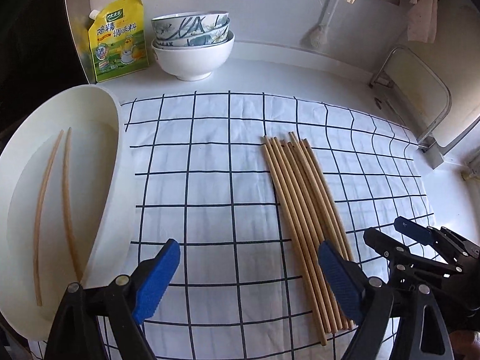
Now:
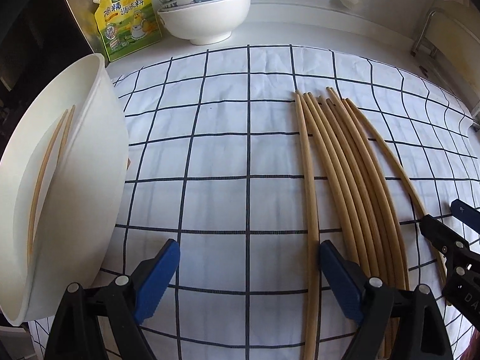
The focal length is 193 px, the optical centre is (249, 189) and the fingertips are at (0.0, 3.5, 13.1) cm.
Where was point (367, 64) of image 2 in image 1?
[324, 109]
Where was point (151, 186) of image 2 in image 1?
[158, 211]
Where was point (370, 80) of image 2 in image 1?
[324, 123]
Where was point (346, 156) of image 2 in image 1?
[300, 187]
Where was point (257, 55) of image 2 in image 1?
[236, 101]
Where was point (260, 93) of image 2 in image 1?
[238, 137]
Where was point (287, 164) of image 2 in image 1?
[259, 195]
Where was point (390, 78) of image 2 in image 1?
[342, 119]
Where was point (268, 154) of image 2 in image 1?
[245, 188]
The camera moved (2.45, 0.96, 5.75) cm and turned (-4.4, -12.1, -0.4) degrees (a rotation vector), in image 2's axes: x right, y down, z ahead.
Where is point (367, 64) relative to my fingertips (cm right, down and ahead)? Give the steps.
In image 1: (324, 109)
Lens distortion: too large to triangulate
Depth by eye ≈ 15.6 cm
Right of the camera ≈ 13.6 cm
Down from the camera ≈ -14.3 cm
From the fingertips = (right, down, depth) − fingertips = (13.6, -14.3, 15.6) − (0.0, 3.5, 13.1) = (13.6, -17.8, 2.5) cm
Between the fingers? no
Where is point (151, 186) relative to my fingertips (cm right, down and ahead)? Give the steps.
In image 1: (158, 211)
Lens distortion: small
Without the rotation = (158, 211) rotated by (4.4, 12.1, 0.4) degrees = (204, 195)
Disparity in x = 204 − 151 = 53 px
Pixels from centre = 204 − 249 = -45 px
Depth = (focal length × move right − pixels from centre × move ahead) ÷ disparity = (193 × 2.45 − (-45) × 5.75) ÷ 53 = (472.85 − (-258.75)) ÷ 53 = 731.6 ÷ 53 = 13.8 cm
Right of the camera ≈ -7.7 cm
Down from the camera ≈ -0.2 cm
From the fingertips = (right, down, depth) − fingertips = (-7.7, -0.2, 13.8) − (0.0, 3.5, 13.1) = (-7.7, -3.7, 0.7) cm
Between the fingers? no
